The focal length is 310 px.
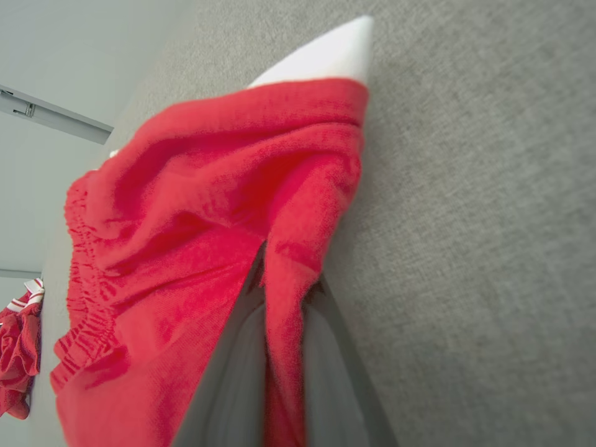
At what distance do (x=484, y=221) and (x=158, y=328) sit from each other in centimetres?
11.6

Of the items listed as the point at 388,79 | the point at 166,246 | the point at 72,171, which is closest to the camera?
the point at 388,79

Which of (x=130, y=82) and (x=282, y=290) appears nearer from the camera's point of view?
(x=282, y=290)

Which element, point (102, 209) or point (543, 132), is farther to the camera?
point (102, 209)

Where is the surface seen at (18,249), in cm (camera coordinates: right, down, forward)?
(-97.1, 9.2, 97.3)

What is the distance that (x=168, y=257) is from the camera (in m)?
0.118

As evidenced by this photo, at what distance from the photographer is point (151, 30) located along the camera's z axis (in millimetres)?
511

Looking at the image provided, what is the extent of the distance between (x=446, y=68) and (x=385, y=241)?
0.049 metres

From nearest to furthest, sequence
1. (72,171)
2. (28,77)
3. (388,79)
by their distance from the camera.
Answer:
1. (388,79)
2. (28,77)
3. (72,171)

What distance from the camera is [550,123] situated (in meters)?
0.069

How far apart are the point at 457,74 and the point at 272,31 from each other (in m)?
0.092

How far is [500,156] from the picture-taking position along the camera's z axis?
2.90 inches

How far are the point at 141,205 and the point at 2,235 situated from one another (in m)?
1.174

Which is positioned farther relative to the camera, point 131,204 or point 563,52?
point 131,204

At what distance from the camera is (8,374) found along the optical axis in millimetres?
337

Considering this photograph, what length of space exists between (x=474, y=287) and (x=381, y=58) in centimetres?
7.2

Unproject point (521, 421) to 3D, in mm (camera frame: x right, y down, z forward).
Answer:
(47, 41, 65)

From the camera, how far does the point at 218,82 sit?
161mm

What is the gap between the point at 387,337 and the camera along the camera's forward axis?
84 millimetres

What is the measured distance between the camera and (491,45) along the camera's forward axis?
0.078 m

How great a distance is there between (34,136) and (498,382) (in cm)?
87.7

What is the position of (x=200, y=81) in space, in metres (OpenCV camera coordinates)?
(-0.058, -0.084, 0.177)

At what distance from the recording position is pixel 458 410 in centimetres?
7.3
